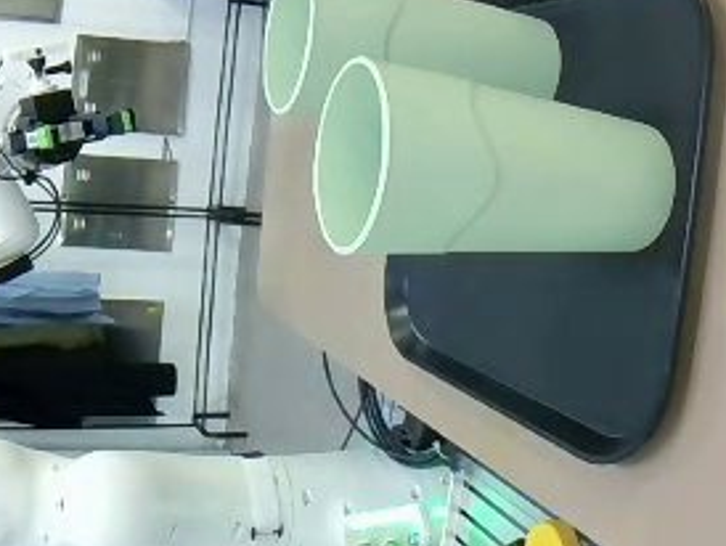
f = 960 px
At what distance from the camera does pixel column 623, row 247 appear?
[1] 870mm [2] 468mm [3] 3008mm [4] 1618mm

2

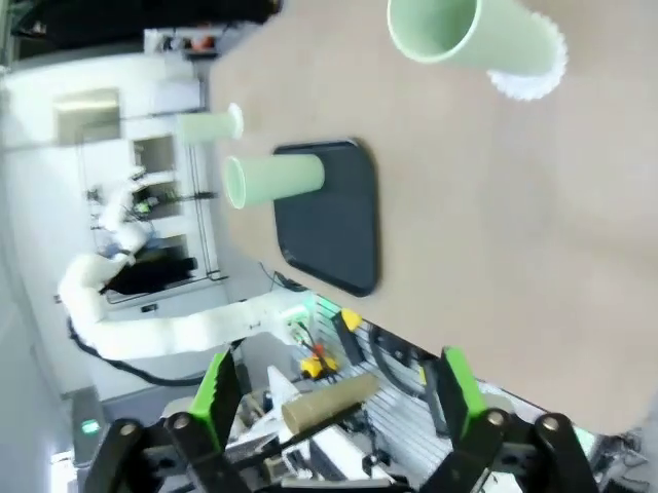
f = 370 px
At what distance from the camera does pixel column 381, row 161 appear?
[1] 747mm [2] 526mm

2

